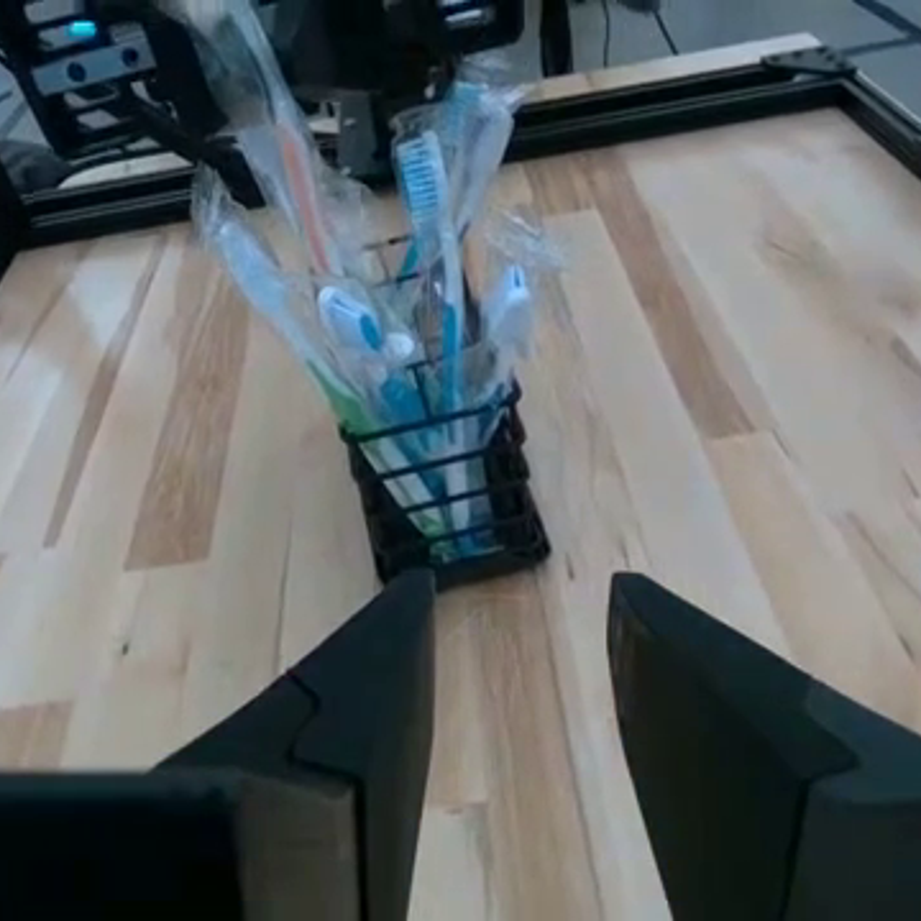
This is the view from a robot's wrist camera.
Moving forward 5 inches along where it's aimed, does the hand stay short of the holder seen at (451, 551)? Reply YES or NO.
YES
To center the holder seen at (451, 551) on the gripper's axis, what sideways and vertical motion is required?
left by 0.3 inches, down by 4.6 inches
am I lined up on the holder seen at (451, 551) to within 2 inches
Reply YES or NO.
NO
